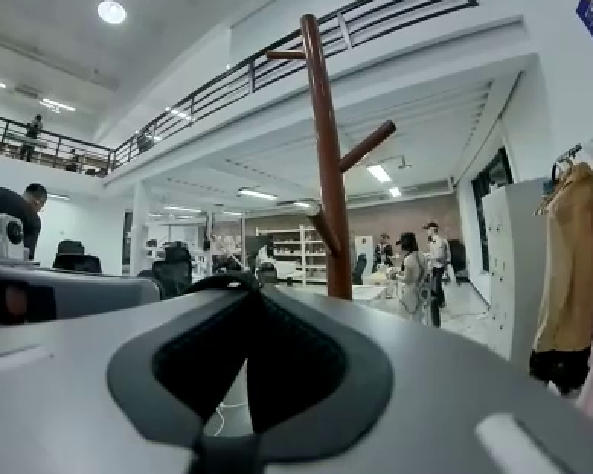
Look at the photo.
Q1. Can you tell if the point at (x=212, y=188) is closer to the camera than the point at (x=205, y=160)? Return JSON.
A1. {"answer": false}

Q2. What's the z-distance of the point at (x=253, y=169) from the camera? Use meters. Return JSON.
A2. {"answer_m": 3.82}

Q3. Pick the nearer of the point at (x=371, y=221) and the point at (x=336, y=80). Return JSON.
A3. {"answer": "point at (x=336, y=80)"}

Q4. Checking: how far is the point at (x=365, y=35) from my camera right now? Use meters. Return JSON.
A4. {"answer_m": 1.69}

